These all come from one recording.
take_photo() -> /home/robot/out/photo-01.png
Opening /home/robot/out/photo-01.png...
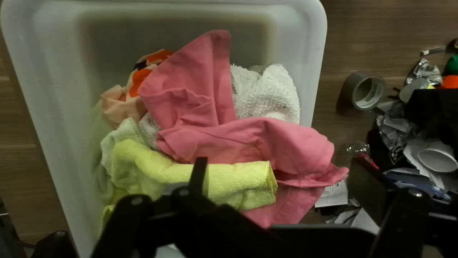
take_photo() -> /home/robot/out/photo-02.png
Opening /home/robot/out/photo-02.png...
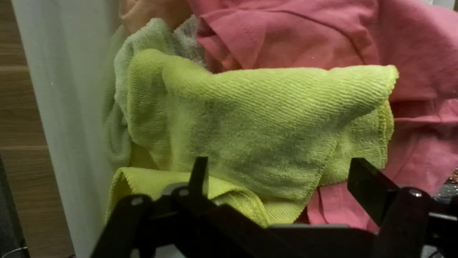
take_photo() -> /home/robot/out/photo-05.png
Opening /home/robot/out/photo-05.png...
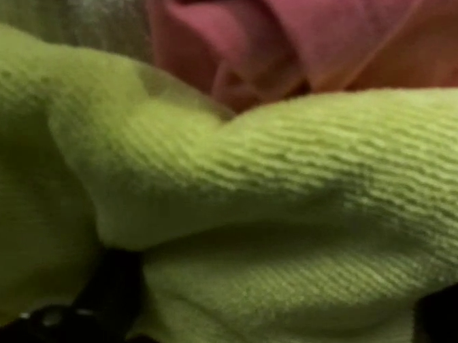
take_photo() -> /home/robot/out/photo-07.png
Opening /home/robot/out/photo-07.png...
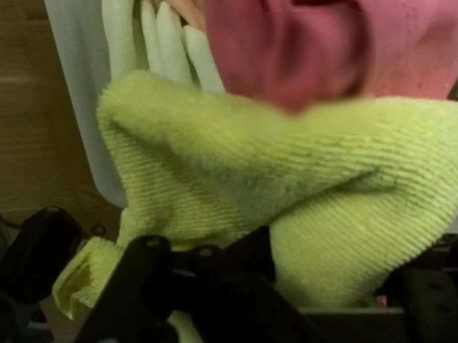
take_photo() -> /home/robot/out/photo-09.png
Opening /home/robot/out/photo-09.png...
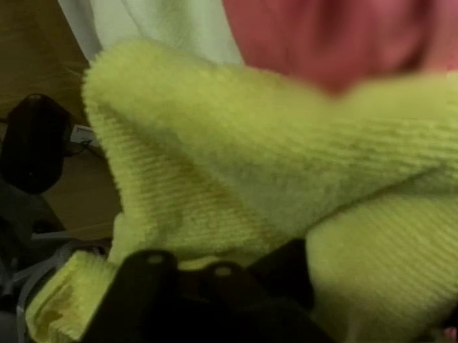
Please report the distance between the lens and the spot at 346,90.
From where the picture was taken, the spot at 346,90 is about 10cm away.
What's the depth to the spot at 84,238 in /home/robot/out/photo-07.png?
The range from the camera to the spot at 84,238 in /home/robot/out/photo-07.png is 87cm.
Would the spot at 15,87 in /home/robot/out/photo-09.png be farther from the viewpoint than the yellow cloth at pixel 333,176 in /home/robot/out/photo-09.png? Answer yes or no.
yes
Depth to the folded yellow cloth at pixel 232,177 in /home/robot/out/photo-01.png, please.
Looking through the camera, the folded yellow cloth at pixel 232,177 in /home/robot/out/photo-01.png is about 25cm away.
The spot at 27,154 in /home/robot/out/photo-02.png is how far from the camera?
The distance from the camera to the spot at 27,154 in /home/robot/out/photo-02.png is 56cm.
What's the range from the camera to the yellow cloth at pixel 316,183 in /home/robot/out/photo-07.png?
The picture puts the yellow cloth at pixel 316,183 in /home/robot/out/photo-07.png at a depth of 10cm.
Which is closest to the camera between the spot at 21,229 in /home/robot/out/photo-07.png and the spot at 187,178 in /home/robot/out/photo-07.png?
Between the spot at 21,229 in /home/robot/out/photo-07.png and the spot at 187,178 in /home/robot/out/photo-07.png, the lens is nearest to the spot at 187,178 in /home/robot/out/photo-07.png.
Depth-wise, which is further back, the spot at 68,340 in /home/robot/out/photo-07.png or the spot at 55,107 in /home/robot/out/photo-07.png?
Of the pair the spot at 68,340 in /home/robot/out/photo-07.png and the spot at 55,107 in /home/robot/out/photo-07.png, the one farther out is the spot at 68,340 in /home/robot/out/photo-07.png.
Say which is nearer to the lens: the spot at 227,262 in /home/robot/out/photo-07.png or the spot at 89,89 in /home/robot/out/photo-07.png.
In the comparison between the spot at 227,262 in /home/robot/out/photo-07.png and the spot at 89,89 in /home/robot/out/photo-07.png, the closer to the camera is the spot at 227,262 in /home/robot/out/photo-07.png.
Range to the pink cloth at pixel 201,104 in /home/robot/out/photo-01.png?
In camera coordinates, the pink cloth at pixel 201,104 in /home/robot/out/photo-01.png has a depth of 26cm.
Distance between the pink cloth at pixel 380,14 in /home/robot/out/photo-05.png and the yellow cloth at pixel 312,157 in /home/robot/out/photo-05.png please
The actual distance between the pink cloth at pixel 380,14 in /home/robot/out/photo-05.png and the yellow cloth at pixel 312,157 in /home/robot/out/photo-05.png is close to 3cm.
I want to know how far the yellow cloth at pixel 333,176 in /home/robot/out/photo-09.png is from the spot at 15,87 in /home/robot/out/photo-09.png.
The yellow cloth at pixel 333,176 in /home/robot/out/photo-09.png and the spot at 15,87 in /home/robot/out/photo-09.png are 100cm apart.
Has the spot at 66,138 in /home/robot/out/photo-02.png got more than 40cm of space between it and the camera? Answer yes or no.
no
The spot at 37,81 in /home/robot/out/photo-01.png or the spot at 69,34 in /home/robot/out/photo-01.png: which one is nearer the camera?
Comparing the spot at 37,81 in /home/robot/out/photo-01.png with the spot at 69,34 in /home/robot/out/photo-01.png, the nearer to the camera is the spot at 37,81 in /home/robot/out/photo-01.png.
